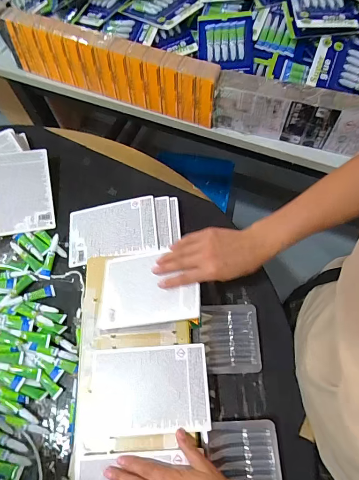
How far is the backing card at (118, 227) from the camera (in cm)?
61.9
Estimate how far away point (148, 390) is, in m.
0.476
